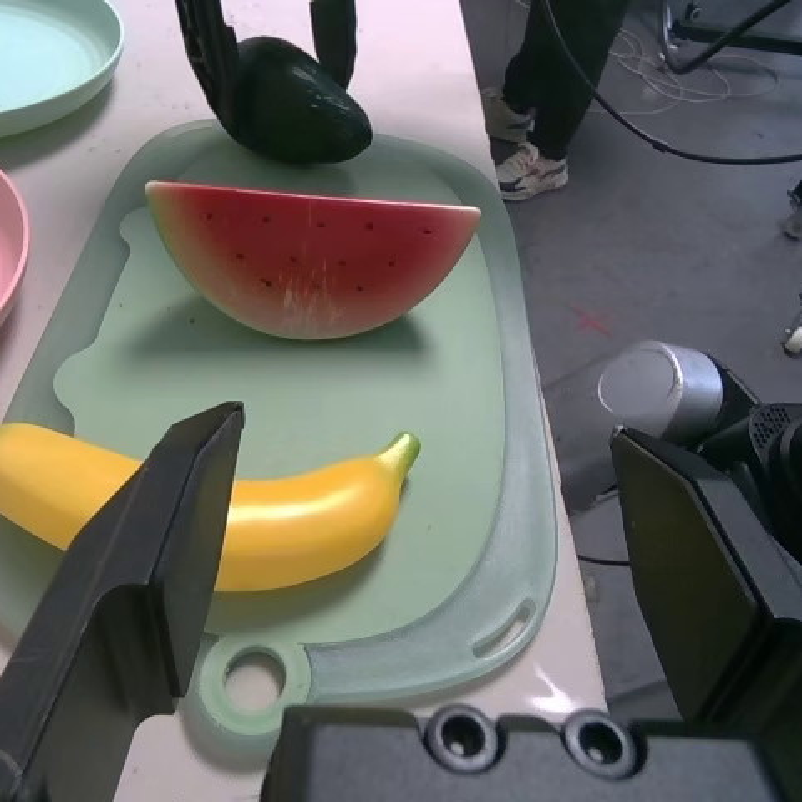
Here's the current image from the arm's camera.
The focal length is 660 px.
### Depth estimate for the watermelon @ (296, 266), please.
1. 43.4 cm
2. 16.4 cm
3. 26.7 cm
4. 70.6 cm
3

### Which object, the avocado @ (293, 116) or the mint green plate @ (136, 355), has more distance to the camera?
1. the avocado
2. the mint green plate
1

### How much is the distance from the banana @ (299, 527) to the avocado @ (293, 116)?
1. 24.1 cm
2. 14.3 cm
1

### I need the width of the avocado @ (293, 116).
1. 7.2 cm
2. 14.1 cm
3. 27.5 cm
1

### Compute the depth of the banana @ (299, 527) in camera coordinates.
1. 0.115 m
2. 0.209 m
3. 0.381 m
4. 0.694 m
2

